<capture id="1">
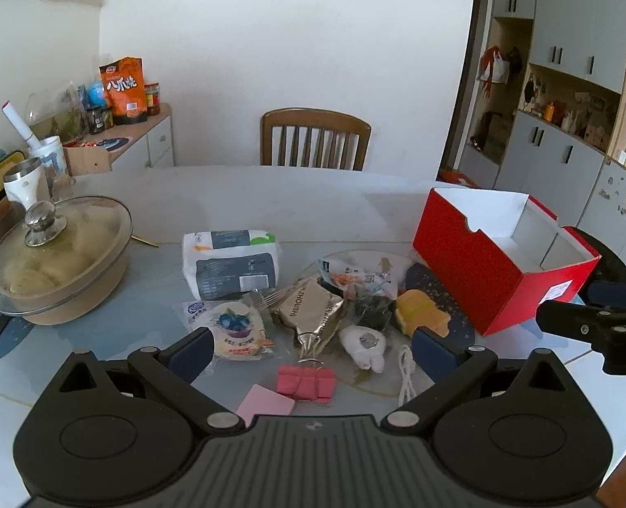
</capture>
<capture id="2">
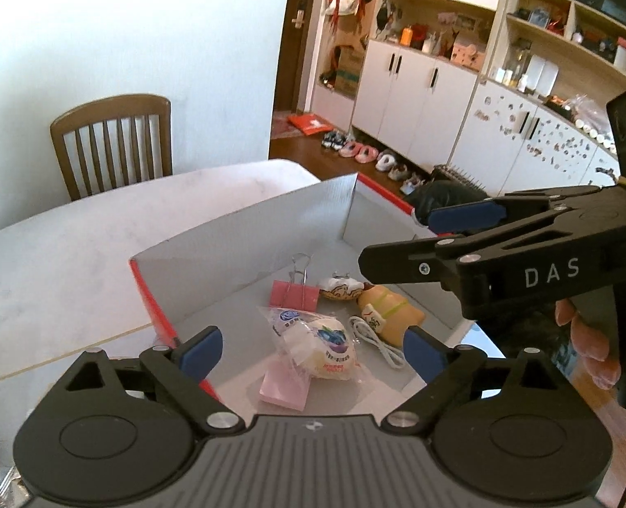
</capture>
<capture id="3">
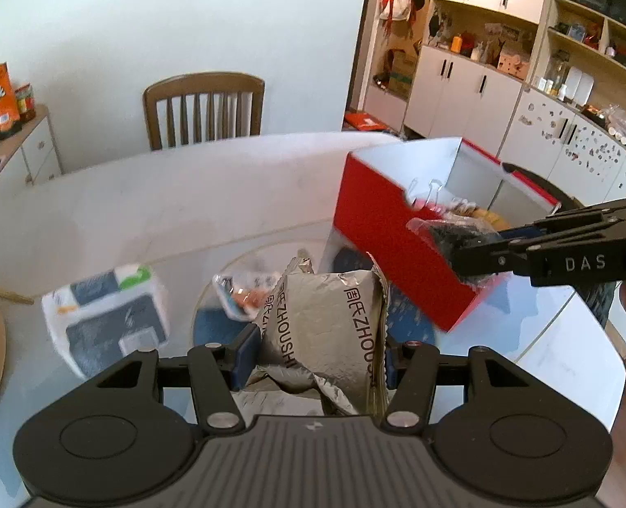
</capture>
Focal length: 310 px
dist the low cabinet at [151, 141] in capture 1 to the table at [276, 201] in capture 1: 68.6 centimetres
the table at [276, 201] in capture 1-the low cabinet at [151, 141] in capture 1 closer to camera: The table
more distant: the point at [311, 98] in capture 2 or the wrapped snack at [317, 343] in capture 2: The point at [311, 98] in capture 2
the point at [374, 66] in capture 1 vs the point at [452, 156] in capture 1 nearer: The point at [374, 66] in capture 1
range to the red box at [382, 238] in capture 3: 34.3 centimetres
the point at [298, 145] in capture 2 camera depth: 244.4 centimetres
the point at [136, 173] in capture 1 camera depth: 63.5 centimetres
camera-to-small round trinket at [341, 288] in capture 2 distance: 31.6 centimetres
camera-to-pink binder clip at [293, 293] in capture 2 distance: 32.9 centimetres
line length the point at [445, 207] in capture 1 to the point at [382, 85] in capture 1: 103.2 centimetres
